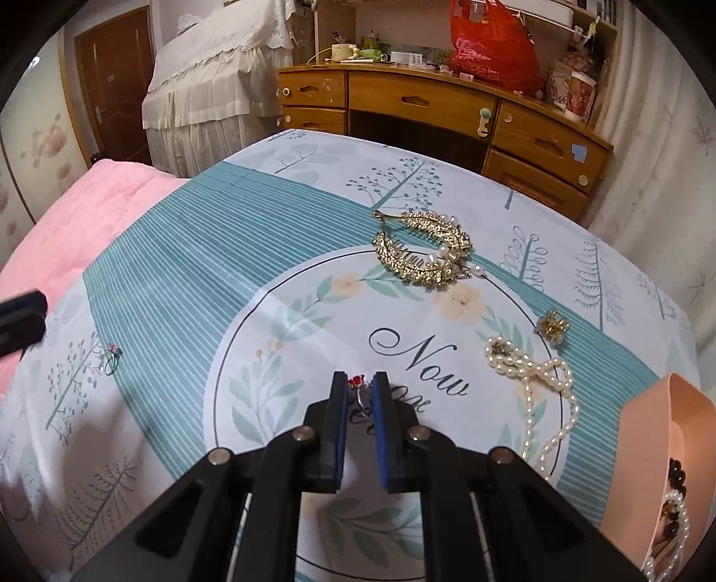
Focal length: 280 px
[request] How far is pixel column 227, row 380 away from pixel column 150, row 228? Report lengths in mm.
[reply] Best guess: 216 mm.
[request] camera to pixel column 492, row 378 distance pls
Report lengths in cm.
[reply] Maybe 13.3 cm.
